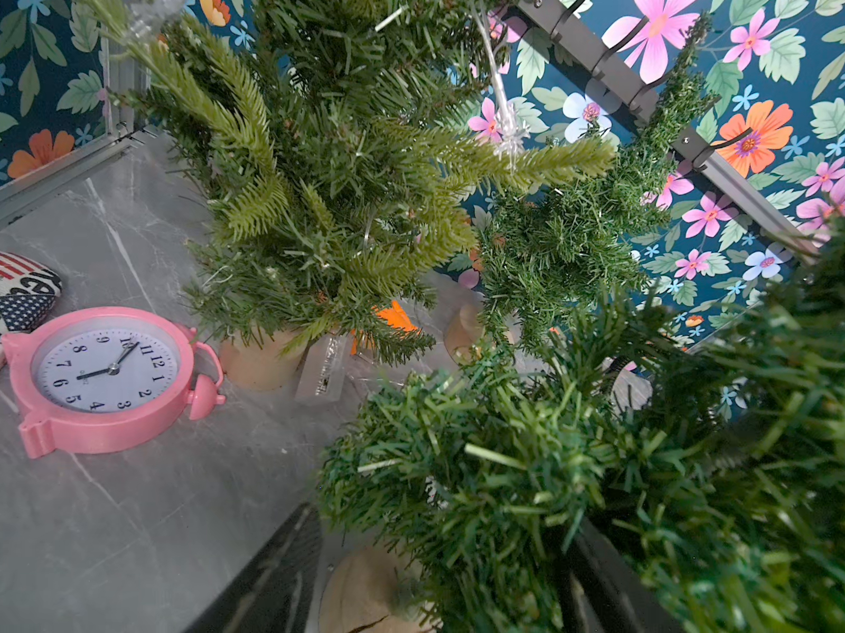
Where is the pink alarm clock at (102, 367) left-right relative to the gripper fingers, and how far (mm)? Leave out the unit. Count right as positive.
-266
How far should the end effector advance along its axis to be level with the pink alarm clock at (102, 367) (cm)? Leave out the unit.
17
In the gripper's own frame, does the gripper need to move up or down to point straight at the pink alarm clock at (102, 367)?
down
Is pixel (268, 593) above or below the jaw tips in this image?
below
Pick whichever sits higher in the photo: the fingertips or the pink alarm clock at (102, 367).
the pink alarm clock at (102, 367)
